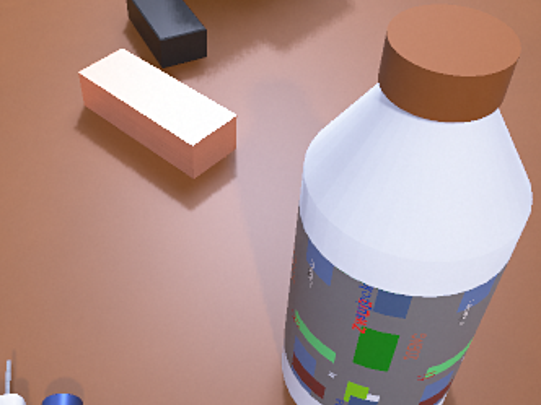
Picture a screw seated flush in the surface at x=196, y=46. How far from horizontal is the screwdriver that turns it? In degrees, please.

around 0 degrees

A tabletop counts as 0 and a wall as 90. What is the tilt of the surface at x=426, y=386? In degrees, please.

around 90 degrees

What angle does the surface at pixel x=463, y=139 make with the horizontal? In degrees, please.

around 58 degrees

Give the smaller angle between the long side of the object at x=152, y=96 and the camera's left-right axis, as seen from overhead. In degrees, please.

around 40 degrees

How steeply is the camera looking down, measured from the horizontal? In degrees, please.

around 46 degrees

